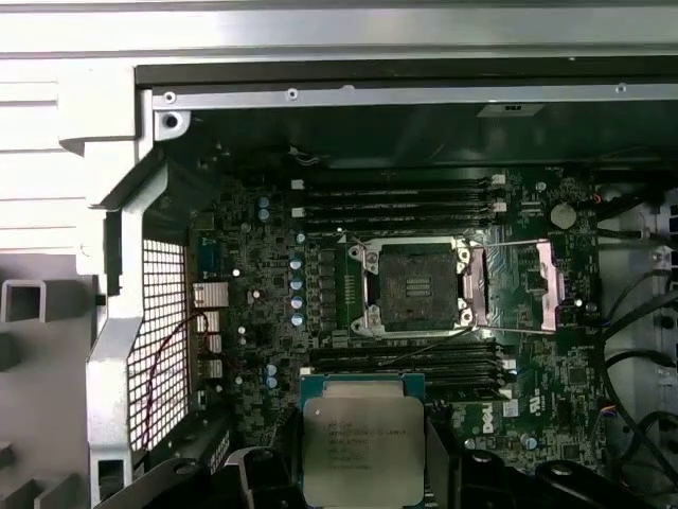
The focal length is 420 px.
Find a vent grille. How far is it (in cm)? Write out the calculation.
Pixel: (165, 310)
Endpoints: (158, 242), (158, 441)
Span in the image = 441 − 242 = 199 px
Real span ≈ 10.6 cm
Distance from the camera = focal length × real span / span in the image = 420 × 10.6 / 199 = 22.4 cm
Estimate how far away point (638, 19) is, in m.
0.34
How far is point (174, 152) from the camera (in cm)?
18.4
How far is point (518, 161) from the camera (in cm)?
31.7
